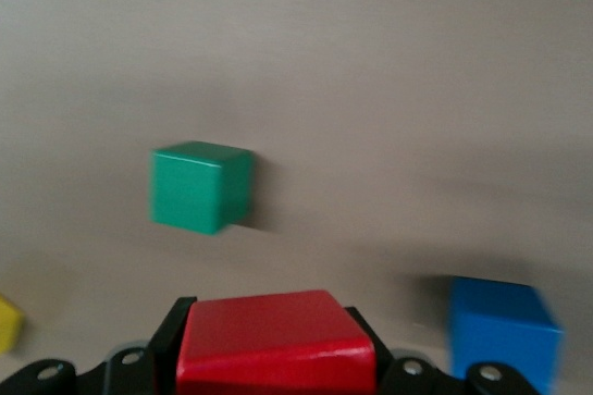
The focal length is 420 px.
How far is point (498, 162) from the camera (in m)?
0.254
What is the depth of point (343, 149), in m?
0.280
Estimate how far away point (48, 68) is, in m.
0.340
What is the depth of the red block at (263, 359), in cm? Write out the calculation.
Physical size ≈ 5.2 cm
Opposite edges: (178, 359), (374, 359)
Apparent size = 374 - 178 = 196 px
Distance from the camera = focal length × physical size / apparent size = 420 × 5.2 / 196 = 11.1 cm
